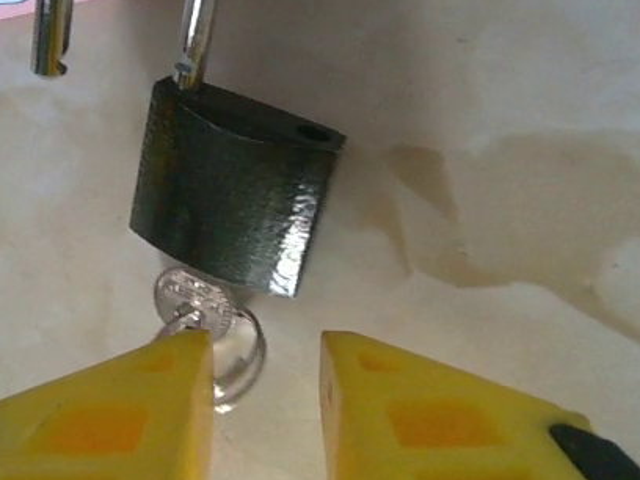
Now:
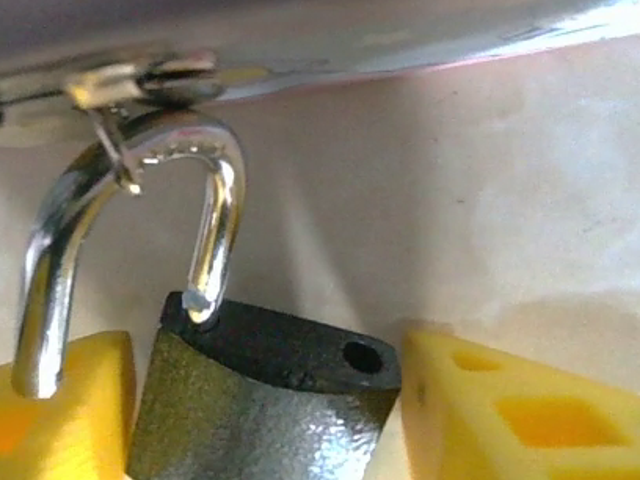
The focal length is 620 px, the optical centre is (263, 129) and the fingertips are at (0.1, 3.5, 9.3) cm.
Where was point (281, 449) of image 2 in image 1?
[237, 199]
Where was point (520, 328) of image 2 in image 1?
[507, 161]
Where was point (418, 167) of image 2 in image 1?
[426, 9]
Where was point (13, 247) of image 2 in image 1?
[111, 73]
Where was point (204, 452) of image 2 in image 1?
[181, 199]
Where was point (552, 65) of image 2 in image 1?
out of view
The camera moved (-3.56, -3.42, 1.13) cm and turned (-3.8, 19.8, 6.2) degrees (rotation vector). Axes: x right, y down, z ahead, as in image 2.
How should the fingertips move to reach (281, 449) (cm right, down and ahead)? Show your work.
Match in image 1: (237, 199)
Lens distortion: small
With the camera's turn undone = (237, 199) rotated by (3.8, -19.8, -6.2) degrees = (17, 176)
Disparity in y = 176 - 449 = -273 px
Pixels from centre = 176 - 129 = 47 px
Depth = (focal length · move down - pixels from centre · move ahead) / disparity = (620 · (-3.42) - 47 · 1.13) / (-273) = (-2120.4 - 53.11) / (-273) = -2173.51 / (-273) = 8.0 cm
Right of the camera = (x - centre x) · depth / focal length = (281 - 263) · 8.0 / 620 = 0.2 cm
Down from the camera = (y - centre y) · depth / focal length = (449 - 129) · 8.0 / 620 = 4.1 cm
Offset = (right, down, depth) - fingertips = (0.2, 4.1, 8.0) - (0.1, 3.5, 9.3) = (0.1, 0.6, -1.3) cm
Between the fingers? yes
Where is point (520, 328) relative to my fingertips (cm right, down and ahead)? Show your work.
Match in image 1: (507, 161)
Lens distortion: small
With the camera's turn undone = (507, 161) rotated by (3.8, -19.8, -6.2) degrees = (281, 105)
Disparity in x = 281 - 520 = -239 px
Pixels from centre = 281 - 263 = 18 px
Depth = (focal length · move right - pixels from centre · move ahead) / disparity = (620 · (-3.56) - 18 · 1.13) / (-239) = (-2207.2 - 20.34) / (-239) = -2227.54 / (-239) = 9.3 cm
Right of the camera = (x - centre x) · depth / focal length = (520 - 263) · 9.3 / 620 = 3.9 cm
Down from the camera = (y - centre y) · depth / focal length = (328 - 129) · 9.3 / 620 = 3.0 cm
Offset = (right, down, depth) - fingertips = (3.9, 3.0, 9.3) - (0.1, 3.5, 9.3) = (3.8, -0.5, 0.0) cm
Between the fingers? maybe
